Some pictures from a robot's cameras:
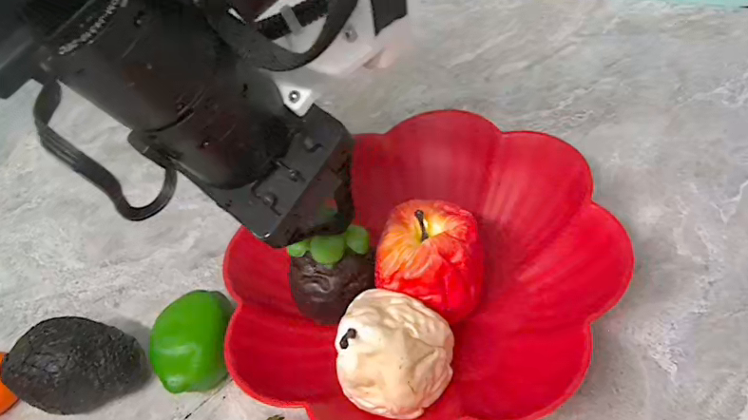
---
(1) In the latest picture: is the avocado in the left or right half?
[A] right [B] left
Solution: [B] left
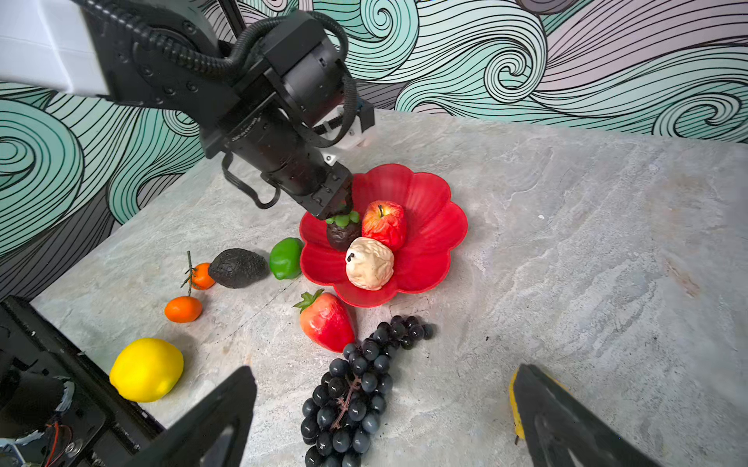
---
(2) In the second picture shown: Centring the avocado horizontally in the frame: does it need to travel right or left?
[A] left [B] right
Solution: [B] right
